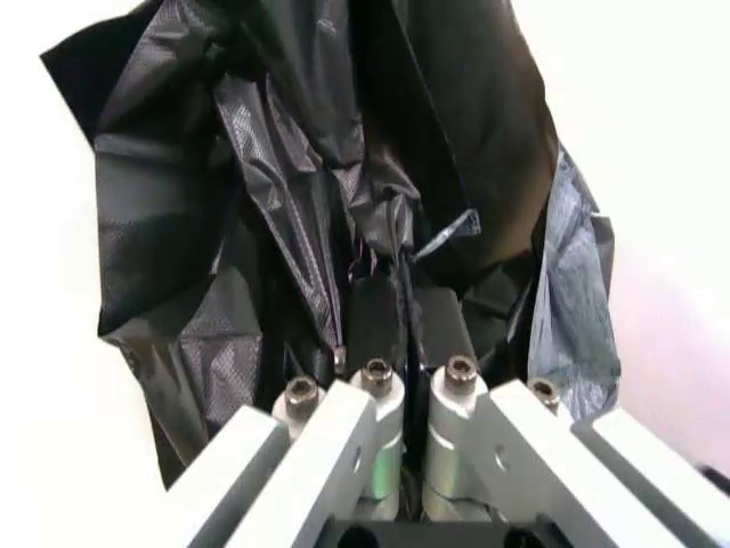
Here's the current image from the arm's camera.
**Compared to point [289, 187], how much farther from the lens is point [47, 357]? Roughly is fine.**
approx. 9 cm

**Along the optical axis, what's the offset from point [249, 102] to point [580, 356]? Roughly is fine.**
approx. 4 cm

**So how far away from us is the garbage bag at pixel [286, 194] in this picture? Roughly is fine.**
approx. 13 cm

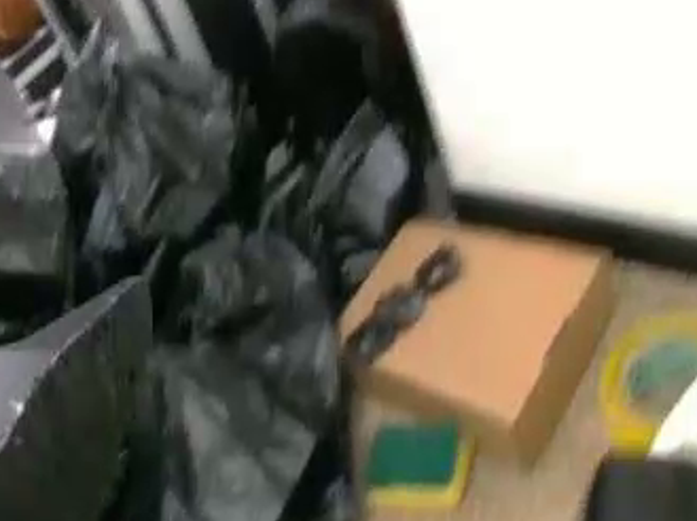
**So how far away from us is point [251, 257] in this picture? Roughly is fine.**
approx. 89 cm

